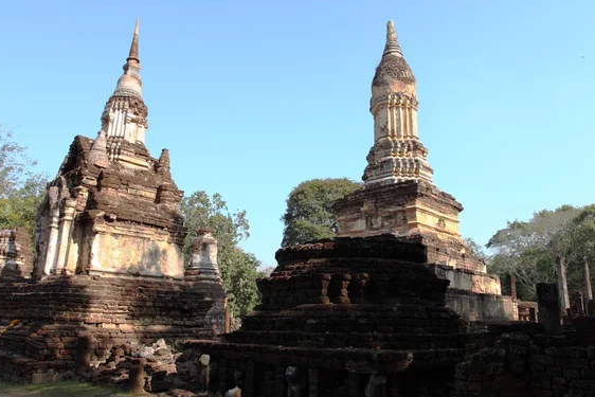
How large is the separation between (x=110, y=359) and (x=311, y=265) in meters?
6.66

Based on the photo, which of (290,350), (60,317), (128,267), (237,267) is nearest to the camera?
(290,350)

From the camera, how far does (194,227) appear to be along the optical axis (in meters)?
34.5

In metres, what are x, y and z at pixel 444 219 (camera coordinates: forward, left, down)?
(18.63, -5.20, 0.75)

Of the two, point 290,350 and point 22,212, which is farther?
point 22,212

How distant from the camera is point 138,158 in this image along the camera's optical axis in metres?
18.8

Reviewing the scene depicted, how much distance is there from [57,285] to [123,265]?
1.98 meters

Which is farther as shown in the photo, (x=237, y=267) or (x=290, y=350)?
(x=237, y=267)

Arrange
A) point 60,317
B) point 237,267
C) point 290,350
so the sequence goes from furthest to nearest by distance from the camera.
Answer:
point 237,267 > point 60,317 > point 290,350

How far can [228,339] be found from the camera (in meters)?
10.2

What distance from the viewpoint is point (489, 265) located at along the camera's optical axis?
46114 millimetres

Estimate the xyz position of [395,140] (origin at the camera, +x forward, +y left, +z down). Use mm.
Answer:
(19941, -3716, -2210)

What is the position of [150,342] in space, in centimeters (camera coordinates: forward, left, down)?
(1445, 406, 399)

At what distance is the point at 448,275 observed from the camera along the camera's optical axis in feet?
50.9

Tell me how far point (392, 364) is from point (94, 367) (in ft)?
27.3

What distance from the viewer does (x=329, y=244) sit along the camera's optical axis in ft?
31.7

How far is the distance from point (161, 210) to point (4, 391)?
285 inches

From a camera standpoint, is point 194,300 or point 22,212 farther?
point 22,212

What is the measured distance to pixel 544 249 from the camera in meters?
42.6

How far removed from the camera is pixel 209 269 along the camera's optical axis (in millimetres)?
20015

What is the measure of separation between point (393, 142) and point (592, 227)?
89.8 feet

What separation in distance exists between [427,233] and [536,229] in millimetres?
32494

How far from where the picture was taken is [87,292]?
14.0m
